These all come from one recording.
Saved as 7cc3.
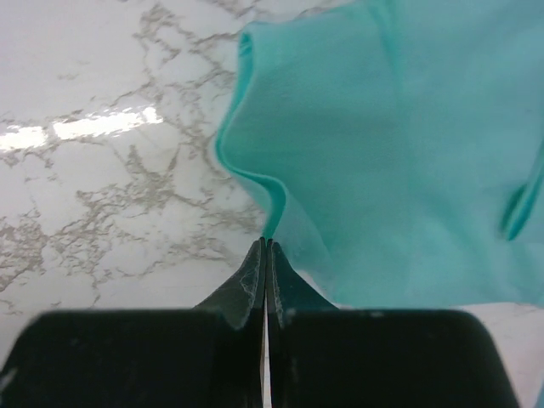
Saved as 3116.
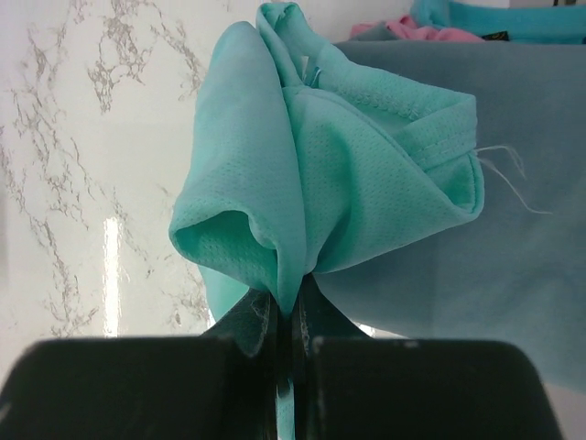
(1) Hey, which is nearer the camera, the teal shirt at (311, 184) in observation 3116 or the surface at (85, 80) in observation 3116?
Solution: The teal shirt at (311, 184) in observation 3116 is closer to the camera.
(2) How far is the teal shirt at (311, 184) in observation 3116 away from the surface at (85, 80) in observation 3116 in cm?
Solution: It's about 34.8 cm.
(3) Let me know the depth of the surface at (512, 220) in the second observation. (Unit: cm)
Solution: 19.2 cm or so.
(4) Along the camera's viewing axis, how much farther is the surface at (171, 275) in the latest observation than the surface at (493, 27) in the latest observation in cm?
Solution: The gap is 9.4 cm.
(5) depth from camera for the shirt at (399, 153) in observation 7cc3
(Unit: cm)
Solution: Looks like 18.0 cm.
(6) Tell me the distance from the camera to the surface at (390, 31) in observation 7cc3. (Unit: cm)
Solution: Approximately 14.8 cm.
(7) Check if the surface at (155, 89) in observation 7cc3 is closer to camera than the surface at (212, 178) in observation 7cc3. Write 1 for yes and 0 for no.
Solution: 1
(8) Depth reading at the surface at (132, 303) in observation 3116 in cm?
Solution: Roughly 37.4 cm.
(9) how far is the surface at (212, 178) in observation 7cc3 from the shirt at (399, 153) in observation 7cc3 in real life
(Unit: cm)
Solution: It comes to 10.1 cm.
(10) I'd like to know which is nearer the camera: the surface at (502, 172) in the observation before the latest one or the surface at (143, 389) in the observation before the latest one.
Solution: The surface at (143, 389) in the observation before the latest one is closer.
